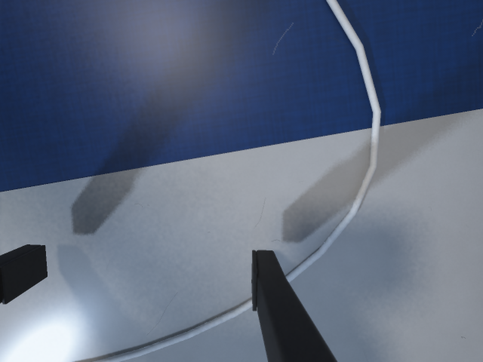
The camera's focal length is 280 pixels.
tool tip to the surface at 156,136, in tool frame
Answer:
Right: 0.1 centimeters, then up: 5.6 centimeters, then forward: 1.4 centimeters.
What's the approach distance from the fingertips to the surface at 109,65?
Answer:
1.4 centimeters.
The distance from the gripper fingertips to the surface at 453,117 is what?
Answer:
15.2 centimeters.
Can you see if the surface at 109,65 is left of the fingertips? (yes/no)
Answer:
Yes.
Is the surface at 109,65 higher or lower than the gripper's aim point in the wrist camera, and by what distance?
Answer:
Up: 8.8 centimeters.
